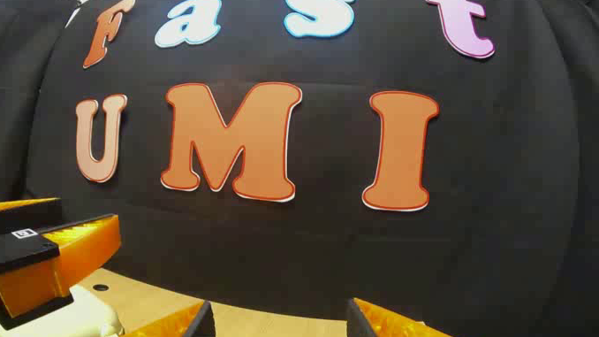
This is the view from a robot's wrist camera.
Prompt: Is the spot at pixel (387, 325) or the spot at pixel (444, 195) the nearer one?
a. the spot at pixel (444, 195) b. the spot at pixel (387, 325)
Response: b

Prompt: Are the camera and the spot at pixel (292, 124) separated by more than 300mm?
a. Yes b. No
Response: a

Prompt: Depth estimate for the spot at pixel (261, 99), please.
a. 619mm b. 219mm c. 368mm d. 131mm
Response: a

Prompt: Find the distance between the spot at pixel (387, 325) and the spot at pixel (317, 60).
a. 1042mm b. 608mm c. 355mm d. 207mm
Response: b

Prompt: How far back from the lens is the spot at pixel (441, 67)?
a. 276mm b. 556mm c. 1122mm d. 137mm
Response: b

